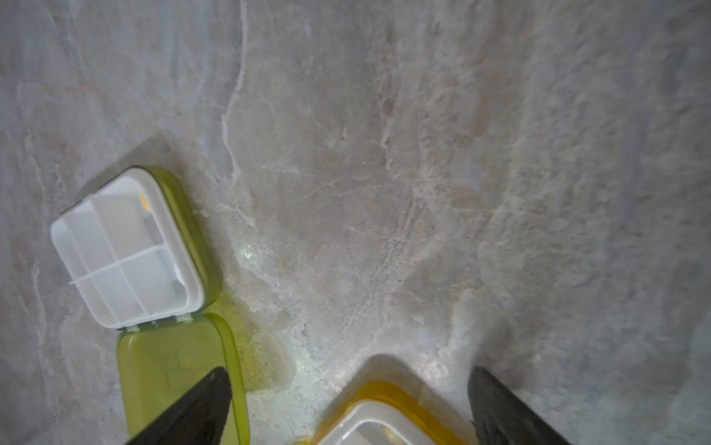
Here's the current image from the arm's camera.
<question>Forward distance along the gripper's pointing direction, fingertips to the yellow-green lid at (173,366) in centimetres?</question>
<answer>around 4.1 cm</answer>
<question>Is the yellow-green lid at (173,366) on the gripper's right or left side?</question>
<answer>left</answer>
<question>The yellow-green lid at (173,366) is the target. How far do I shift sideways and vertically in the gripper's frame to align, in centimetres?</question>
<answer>10.6 cm to the left and 4.8 cm down</answer>
